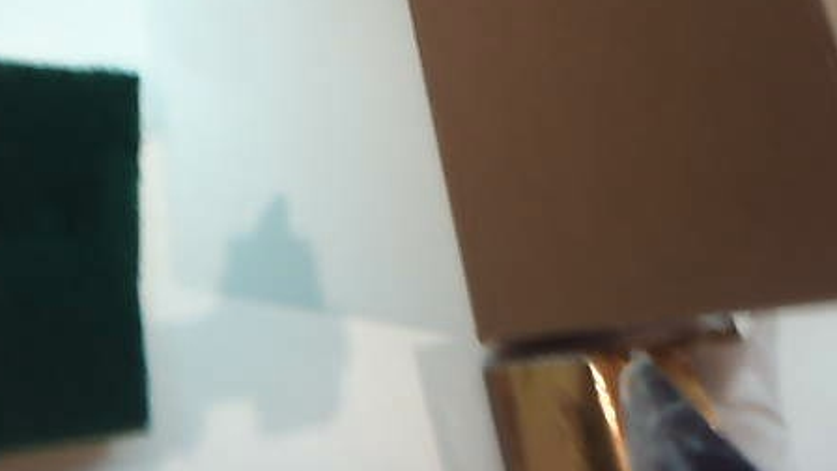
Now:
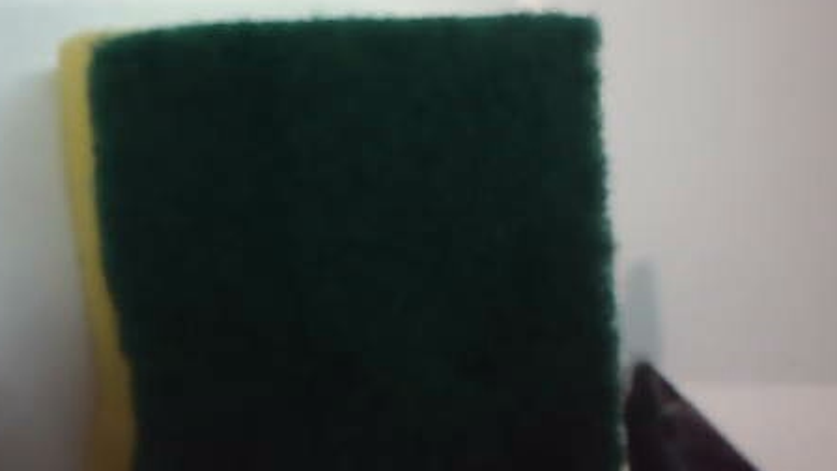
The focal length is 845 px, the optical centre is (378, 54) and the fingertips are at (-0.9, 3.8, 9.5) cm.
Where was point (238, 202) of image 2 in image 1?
out of view
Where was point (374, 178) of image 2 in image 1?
[13, 127]
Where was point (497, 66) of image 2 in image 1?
[86, 91]
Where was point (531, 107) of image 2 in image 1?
[99, 107]
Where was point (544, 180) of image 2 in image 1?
[103, 140]
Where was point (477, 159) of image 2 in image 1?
[67, 126]
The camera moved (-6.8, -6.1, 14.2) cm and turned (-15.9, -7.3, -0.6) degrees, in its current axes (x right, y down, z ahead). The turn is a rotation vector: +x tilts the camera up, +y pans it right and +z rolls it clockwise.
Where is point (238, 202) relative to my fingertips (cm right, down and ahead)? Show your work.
In image 1: out of view, so can't triangulate
Depth by eye ~ 9.8 cm
Right of the camera = (x - centre x) * depth / focal length = (238 - 378) * 9.8 / 845 = -1.6 cm
Down from the camera = (y - centre y) * depth / focal length = (202 - 54) * 9.8 / 845 = 1.7 cm
Offset = (right, down, depth) - fingertips = (-1.6, 1.7, 9.8) - (-0.9, 3.8, 9.5) = (-0.7, -2.1, 0.3) cm
If I closed now, would that point be between the fingertips? maybe
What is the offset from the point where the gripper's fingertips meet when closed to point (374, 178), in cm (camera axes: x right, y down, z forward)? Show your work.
In image 1: (13, 127)
Lens distortion: small
Corrected for the turn = (13, 127) rotated by (15.9, 7.3, 0.6) degrees = (131, -111)
Disparity in y = -111 - 178 = -289 px
Pixels from centre = -111 - 54 = -165 px
Depth = (focal length * move down - pixels from centre * move ahead) / disparity = (845 * (-6.1) - (-165) * 14.2) / (-289) = (-5154.5 - (-2343)) / (-289) = -2811.5 / (-289) = 9.7 cm
Right of the camera = (x - centre x) * depth / focal length = (374 - 378) * 9.7 / 845 = 0.0 cm
Down from the camera = (y - centre y) * depth / focal length = (178 - 54) * 9.7 / 845 = 1.4 cm
Offset = (right, down, depth) - fingertips = (0.0, 1.4, 9.7) - (-0.9, 3.8, 9.5) = (0.9, -2.4, 0.2) cm
If I closed now, would that point be between the fingertips? no
